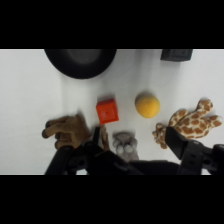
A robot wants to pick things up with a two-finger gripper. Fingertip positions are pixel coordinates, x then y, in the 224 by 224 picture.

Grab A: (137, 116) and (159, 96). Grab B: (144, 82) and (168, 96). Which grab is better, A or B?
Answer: A

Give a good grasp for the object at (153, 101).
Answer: [[137, 116], [157, 94]]

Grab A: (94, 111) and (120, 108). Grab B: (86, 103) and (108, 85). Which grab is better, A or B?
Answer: A

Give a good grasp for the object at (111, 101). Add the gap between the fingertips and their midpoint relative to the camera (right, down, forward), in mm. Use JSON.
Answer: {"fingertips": [[95, 113], [120, 107]], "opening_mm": 79, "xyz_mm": [-15, -9, 375]}

